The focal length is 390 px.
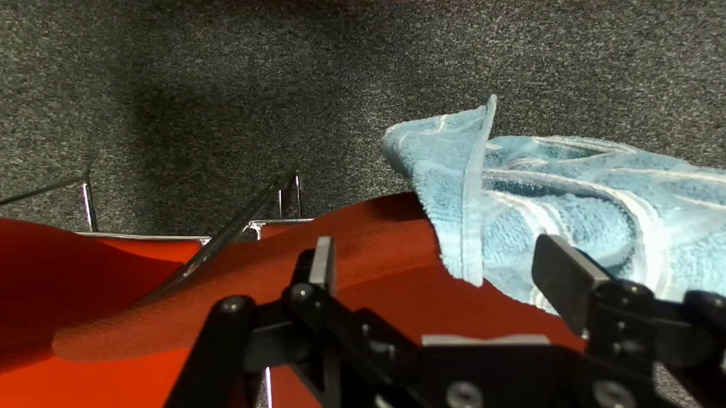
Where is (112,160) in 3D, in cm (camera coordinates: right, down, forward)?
(-58.5, -10.3, 92.9)

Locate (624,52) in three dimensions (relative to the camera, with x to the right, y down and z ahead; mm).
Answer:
(591, -334, 857)

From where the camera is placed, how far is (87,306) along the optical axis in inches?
12.86

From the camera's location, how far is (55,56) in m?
0.882

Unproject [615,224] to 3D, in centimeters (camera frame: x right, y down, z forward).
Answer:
(10.8, 0.9, 16.2)

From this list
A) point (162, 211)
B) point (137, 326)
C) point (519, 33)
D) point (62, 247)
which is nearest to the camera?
point (137, 326)

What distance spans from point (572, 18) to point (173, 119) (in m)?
0.920

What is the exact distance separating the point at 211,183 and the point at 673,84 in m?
1.083

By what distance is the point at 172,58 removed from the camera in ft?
2.879

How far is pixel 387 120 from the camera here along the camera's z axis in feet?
2.947

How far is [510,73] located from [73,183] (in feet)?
3.414

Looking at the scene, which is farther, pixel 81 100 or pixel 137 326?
pixel 81 100

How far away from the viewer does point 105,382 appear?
515 millimetres

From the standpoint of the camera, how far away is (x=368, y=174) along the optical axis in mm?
924

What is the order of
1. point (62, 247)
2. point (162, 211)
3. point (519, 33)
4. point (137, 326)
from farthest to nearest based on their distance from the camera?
point (162, 211)
point (519, 33)
point (62, 247)
point (137, 326)

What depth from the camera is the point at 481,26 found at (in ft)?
2.793

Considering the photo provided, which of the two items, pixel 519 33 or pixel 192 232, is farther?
pixel 192 232

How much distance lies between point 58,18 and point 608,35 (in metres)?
1.216

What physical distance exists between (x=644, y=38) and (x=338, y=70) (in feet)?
2.211

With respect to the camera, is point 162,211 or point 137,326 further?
point 162,211

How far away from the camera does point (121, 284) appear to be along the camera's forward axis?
0.379m

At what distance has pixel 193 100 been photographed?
0.896 m
